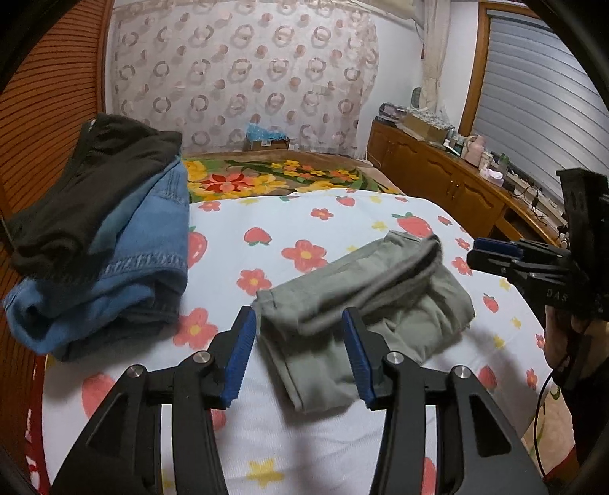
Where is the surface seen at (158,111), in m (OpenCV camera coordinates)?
(-1.148, -1.197, 1.410)

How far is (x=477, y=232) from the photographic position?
3.733 ft

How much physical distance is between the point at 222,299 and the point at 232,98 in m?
1.931

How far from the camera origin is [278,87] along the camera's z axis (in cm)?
157.3

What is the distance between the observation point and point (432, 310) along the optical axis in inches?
7.74

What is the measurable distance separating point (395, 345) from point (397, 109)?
2.158 m

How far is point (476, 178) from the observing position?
3.535 ft

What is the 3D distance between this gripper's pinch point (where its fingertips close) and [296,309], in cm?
4.7

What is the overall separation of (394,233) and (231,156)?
116.2 centimetres

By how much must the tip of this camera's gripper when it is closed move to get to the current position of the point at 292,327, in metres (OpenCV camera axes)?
(-0.004, 0.017, 0.038)

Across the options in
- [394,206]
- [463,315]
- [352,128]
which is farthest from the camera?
[352,128]

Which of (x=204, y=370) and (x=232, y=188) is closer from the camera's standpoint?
(x=204, y=370)

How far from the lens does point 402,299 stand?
20.0 cm

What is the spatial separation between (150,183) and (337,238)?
0.236 m

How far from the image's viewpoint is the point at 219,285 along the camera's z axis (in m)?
0.229

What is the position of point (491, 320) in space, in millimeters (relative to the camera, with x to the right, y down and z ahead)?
(264, 86, 233)

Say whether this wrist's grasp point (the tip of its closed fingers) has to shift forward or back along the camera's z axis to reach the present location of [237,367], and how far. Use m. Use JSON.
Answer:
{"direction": "back", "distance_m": 0.050}

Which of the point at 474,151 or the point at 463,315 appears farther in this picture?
the point at 474,151

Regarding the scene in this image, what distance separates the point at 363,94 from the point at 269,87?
845 mm

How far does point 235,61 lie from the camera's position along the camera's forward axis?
52.01 inches

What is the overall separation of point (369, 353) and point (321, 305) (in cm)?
10.3

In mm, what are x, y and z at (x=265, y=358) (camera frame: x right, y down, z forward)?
(-27, 83, 179)

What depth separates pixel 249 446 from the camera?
12.4 cm

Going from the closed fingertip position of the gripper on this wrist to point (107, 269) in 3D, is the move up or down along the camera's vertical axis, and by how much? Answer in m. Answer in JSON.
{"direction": "up", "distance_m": 0.027}

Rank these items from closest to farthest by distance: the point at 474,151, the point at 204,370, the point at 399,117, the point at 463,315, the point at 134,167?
the point at 204,370 < the point at 134,167 < the point at 463,315 < the point at 474,151 < the point at 399,117

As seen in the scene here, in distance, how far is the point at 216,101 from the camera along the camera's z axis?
4.975 feet

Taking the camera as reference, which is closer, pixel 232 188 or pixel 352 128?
pixel 232 188
